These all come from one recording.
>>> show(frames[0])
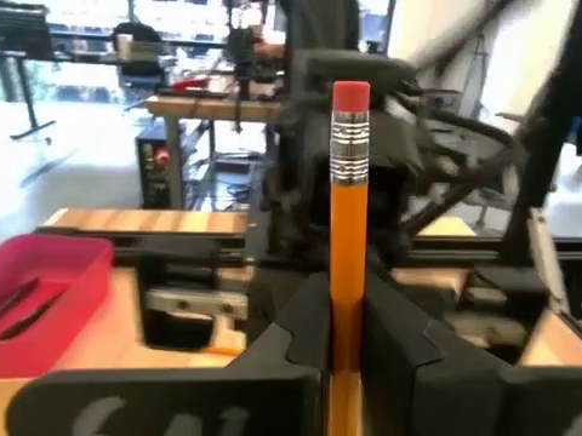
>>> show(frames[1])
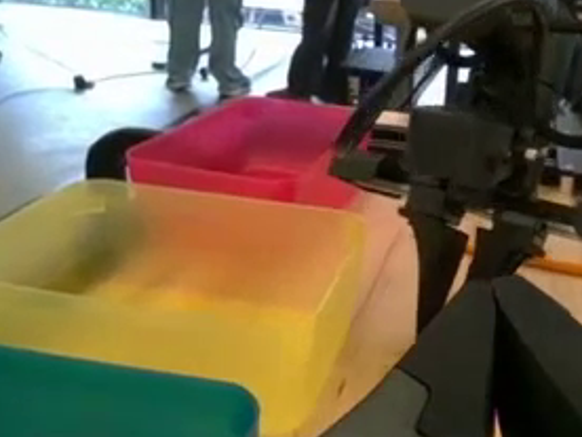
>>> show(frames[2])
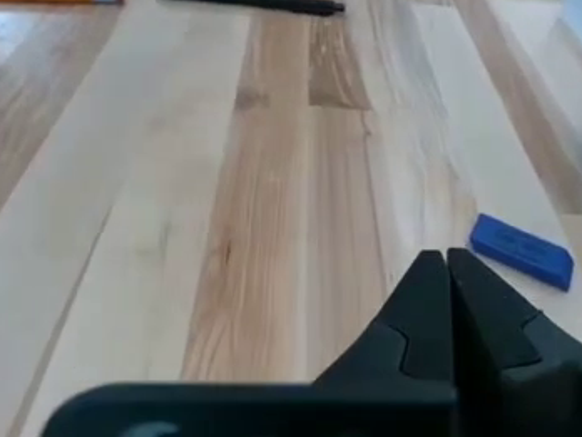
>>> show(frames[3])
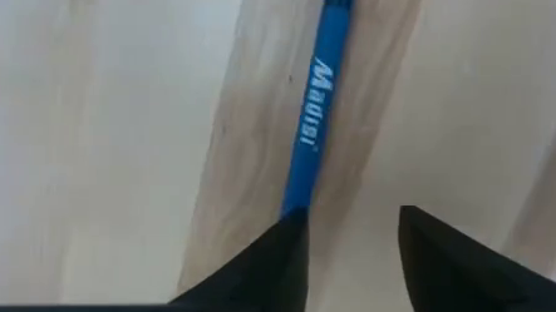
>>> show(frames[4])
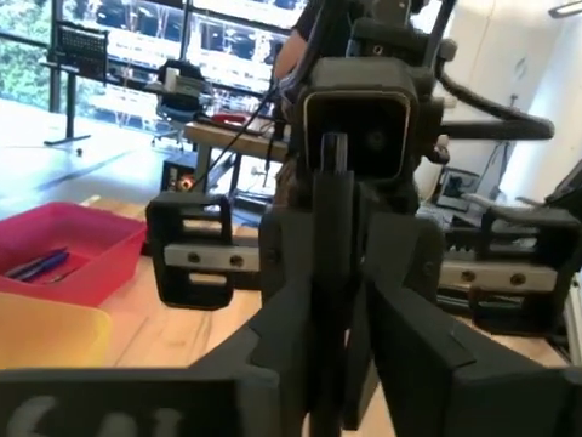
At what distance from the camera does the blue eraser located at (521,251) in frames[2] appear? It's 0.8ft away.
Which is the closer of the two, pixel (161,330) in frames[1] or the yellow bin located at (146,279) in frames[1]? Going with pixel (161,330) in frames[1].
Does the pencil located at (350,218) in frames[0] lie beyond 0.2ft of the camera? yes
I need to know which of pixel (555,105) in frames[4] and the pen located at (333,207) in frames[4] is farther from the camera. Pixel (555,105) in frames[4], by depth.
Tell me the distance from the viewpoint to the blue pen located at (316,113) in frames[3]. The camera is 0.4ft from the blue pen located at (316,113) in frames[3].
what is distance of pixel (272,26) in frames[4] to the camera Depth: 12.1ft.
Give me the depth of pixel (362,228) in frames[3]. Depth: 0.4ft.
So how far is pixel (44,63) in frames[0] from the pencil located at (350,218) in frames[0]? 14.5ft
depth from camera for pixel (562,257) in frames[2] Roughly 0.8ft.
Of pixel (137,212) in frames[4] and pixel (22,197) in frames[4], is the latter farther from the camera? yes
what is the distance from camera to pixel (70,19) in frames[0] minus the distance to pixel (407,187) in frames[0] That's about 10.5ft.
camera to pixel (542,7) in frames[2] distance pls 1.6ft, roughly.
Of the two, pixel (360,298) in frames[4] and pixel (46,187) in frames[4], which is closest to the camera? Pixel (360,298) in frames[4] is nearer the lens.
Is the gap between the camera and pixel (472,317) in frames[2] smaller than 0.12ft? no
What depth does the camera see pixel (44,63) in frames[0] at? Depth: 11.8ft.
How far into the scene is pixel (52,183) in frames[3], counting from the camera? I'd say 0.5ft.
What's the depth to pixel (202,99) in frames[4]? Approximately 11.5ft.
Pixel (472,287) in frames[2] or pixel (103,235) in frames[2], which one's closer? Pixel (472,287) in frames[2] is nearer the lens.
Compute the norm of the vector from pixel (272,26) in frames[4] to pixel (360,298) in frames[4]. Just about 13.2ft.
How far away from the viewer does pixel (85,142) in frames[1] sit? Depth: 10.2ft.
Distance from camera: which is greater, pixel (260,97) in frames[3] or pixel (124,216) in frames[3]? Pixel (124,216) in frames[3], by depth.
